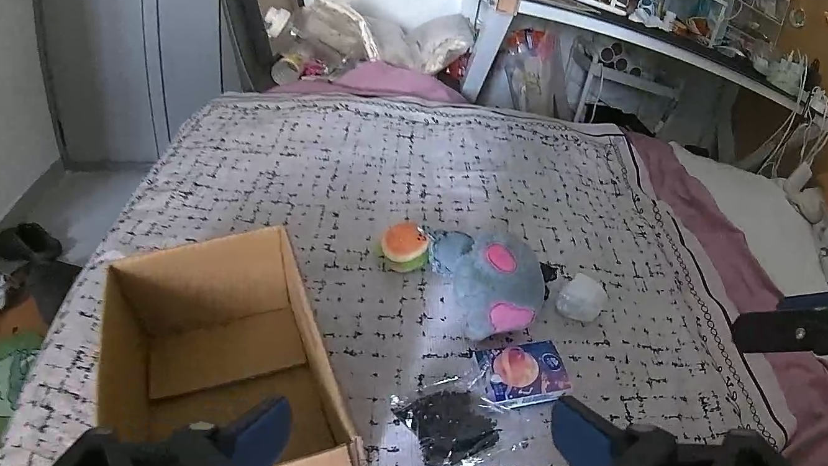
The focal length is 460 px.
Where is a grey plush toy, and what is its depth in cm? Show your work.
Pixel: (498, 282)
Opposite edges: (478, 234), (501, 333)
Span in pixels = √((501 - 478)² + (333 - 234)²) = 102 px
Real span ≈ 8.6 cm
Depth = focal length · real span / span in pixels = 460 · 8.6 / 102 = 38.8 cm
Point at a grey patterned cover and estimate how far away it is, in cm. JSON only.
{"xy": [333, 167], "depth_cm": 61.1}
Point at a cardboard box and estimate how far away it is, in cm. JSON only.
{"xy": [209, 329], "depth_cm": 38.7}
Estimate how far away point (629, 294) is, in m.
0.50
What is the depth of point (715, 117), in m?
1.28
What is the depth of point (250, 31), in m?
0.81
